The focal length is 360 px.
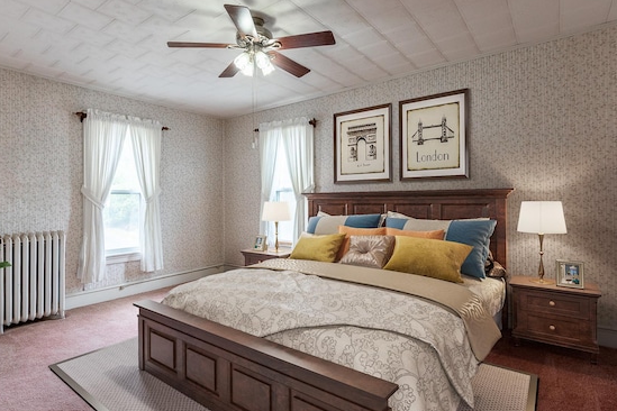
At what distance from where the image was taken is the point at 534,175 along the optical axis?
11.1 ft

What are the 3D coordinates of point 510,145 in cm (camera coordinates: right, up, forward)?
(193, 58, 349)

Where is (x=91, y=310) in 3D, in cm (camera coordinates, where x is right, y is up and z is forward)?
(-256, -124, 414)

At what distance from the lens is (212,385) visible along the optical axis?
2139mm

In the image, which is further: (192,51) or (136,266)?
(136,266)

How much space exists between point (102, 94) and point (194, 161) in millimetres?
1554

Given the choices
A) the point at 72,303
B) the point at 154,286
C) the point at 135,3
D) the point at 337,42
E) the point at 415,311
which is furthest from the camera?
the point at 154,286

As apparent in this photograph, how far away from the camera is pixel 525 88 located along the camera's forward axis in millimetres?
3392

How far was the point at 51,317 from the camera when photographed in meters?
3.86

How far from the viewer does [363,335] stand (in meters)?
1.72

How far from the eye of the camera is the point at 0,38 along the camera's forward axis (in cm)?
296

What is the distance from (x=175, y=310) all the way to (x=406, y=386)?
1636 millimetres

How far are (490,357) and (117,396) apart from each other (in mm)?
2799

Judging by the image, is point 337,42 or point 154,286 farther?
point 154,286

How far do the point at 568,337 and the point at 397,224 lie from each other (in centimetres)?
159

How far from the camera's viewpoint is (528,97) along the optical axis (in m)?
3.39

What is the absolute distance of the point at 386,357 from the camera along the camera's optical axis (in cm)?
159

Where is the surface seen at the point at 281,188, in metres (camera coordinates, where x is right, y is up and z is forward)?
(-0.41, 0.26, 5.29)

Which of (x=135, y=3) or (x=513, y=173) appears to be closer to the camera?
(x=135, y=3)

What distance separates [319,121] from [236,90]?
3.79 feet

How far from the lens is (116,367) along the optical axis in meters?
2.73

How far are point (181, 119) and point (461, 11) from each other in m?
4.06

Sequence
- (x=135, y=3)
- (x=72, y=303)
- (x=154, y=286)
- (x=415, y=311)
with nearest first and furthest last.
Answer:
(x=415, y=311) → (x=135, y=3) → (x=72, y=303) → (x=154, y=286)
